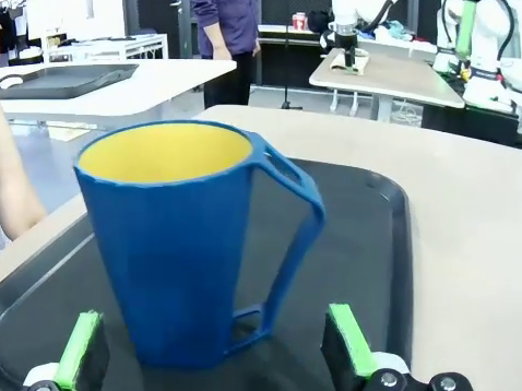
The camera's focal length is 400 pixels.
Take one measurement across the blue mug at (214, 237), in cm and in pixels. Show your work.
Physical span ≈ 13.2 cm
Opposite edges: (176, 120), (250, 344)
Apparent span = √((250 − 176)² + (344 − 120)²) = 236 px
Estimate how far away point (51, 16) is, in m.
3.244
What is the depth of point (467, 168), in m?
0.440
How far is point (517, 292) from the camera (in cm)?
23.9
